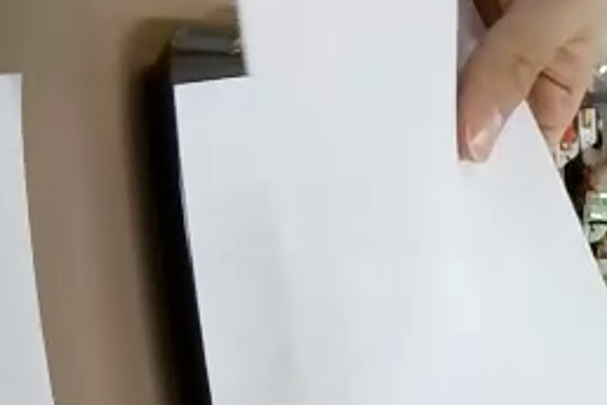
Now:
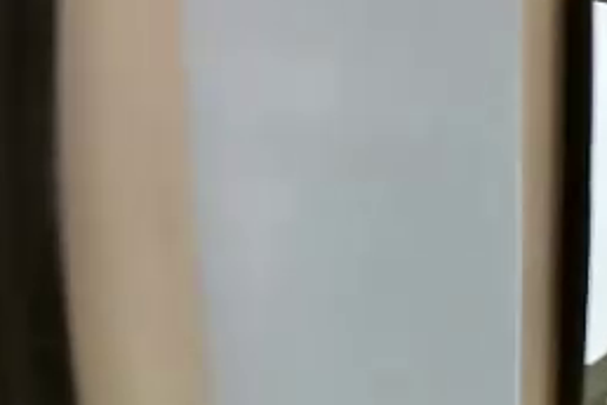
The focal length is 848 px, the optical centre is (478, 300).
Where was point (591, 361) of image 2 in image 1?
out of view
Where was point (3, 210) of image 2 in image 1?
out of view
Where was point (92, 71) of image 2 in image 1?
out of view
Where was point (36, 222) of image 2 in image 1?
out of view
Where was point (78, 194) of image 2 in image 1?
out of view
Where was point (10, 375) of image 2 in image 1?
out of view
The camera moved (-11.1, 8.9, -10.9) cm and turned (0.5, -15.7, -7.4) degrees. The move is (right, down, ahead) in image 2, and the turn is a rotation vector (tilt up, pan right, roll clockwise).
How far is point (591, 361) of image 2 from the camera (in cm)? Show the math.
Match in image 1: out of view, so can't triangulate
Depth ≈ 71.4 cm
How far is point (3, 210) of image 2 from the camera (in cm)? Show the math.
Match in image 1: out of view, so can't triangulate
Depth ≈ 24.4 cm
